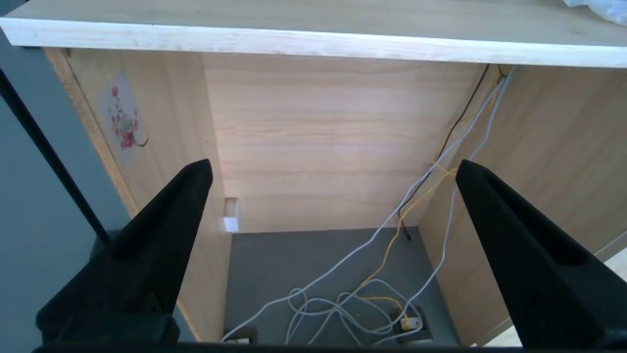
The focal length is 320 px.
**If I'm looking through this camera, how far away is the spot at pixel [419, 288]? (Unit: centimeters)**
116.5 cm.

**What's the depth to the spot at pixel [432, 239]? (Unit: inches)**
48.1 in.

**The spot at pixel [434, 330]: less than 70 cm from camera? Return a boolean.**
False

